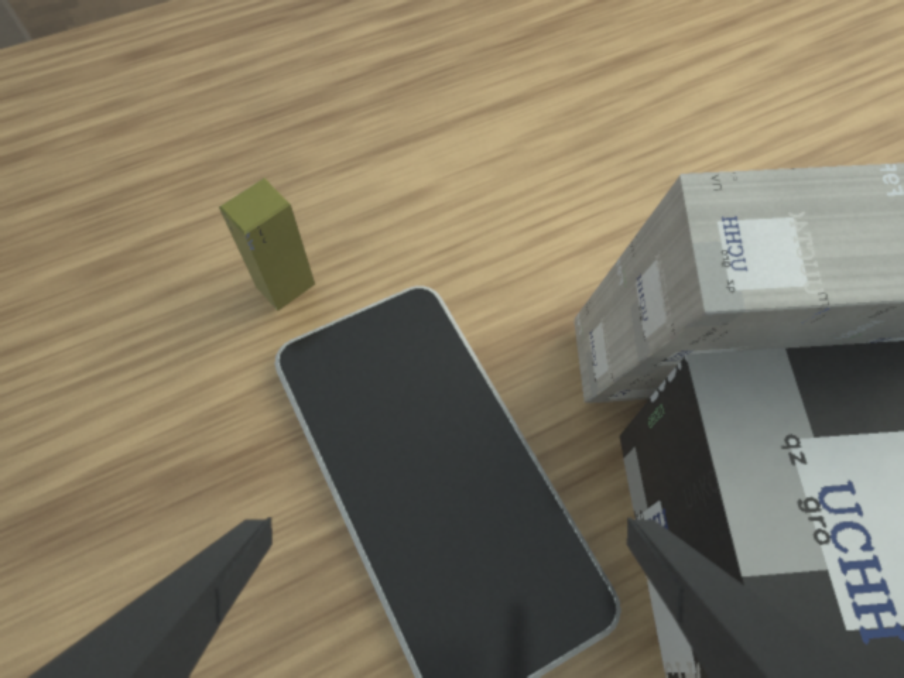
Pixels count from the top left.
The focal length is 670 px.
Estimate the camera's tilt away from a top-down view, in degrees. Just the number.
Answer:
26
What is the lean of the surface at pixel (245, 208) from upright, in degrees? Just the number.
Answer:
90
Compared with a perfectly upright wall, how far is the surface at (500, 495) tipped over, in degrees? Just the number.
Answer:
90
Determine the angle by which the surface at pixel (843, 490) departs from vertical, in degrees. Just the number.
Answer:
90
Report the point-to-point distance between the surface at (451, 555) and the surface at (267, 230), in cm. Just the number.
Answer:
13.4
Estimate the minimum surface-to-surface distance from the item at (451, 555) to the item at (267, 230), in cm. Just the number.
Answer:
1.8
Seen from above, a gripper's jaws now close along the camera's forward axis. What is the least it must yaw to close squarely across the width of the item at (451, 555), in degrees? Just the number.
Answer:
62
